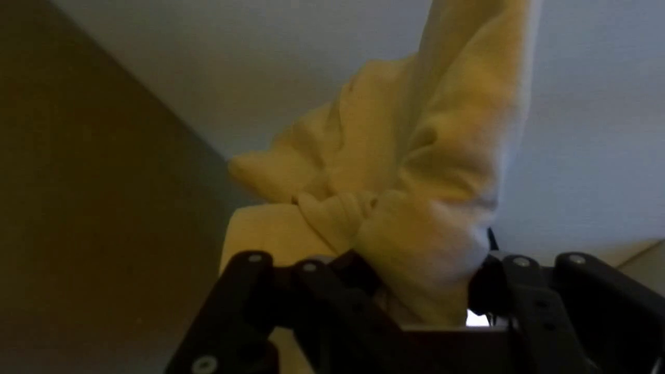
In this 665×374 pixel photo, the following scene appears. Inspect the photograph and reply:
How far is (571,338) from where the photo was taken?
0.08m

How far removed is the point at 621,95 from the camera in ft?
1.16

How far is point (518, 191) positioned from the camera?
0.45 meters

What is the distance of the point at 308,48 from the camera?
29.8 centimetres

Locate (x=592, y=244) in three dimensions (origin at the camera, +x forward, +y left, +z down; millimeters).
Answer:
(546, -368, 81)

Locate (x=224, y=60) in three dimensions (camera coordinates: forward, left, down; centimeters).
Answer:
(29.9, 8.7, -10.1)

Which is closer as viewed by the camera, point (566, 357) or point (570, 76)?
point (566, 357)

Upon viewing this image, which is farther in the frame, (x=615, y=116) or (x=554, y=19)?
(x=615, y=116)

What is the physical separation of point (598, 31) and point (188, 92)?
0.34 m

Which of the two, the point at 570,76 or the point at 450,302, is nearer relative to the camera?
the point at 450,302

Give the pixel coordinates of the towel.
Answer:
(395, 171)

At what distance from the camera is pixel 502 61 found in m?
0.12

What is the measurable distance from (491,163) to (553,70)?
272 millimetres

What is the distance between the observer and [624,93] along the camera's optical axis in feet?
1.16

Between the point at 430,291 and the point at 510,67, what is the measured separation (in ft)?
0.24

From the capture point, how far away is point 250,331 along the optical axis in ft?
0.30

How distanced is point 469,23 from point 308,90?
0.21 metres

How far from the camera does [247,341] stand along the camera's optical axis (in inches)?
3.50
